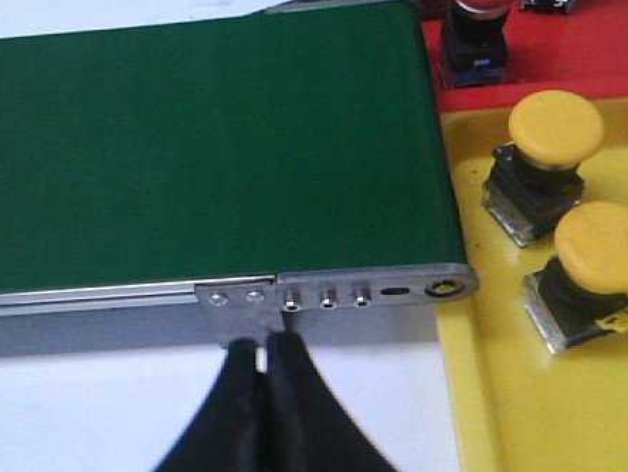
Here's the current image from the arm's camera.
(1) Estimate the true distance between the spot at pixel column 431, row 234 and the spot at pixel column 216, row 437. Give it in inches.
Solution: 8.5
(2) Please tell me the depth of the spot at pixel column 379, row 445 as seen from the camera. Give it in inches.
Solution: 12.6
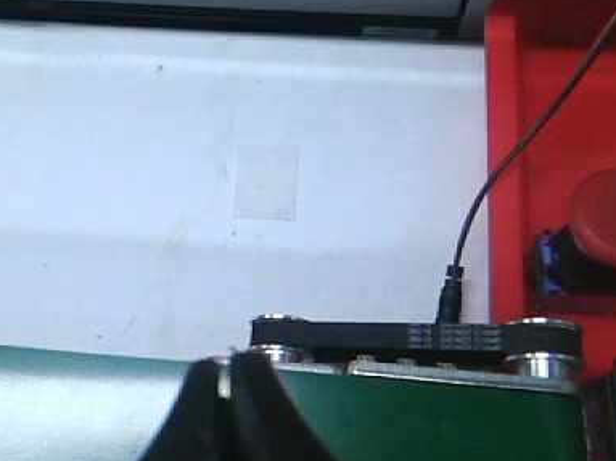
(3) Estimate the true distance between the spot at pixel column 190, row 346 and the spot at pixel column 71, row 36. Give it in inches.
Solution: 7.4
(4) Please tell me the depth of the spot at pixel column 291, row 429 as seen from the camera. Give it in inches.
Solution: 3.5
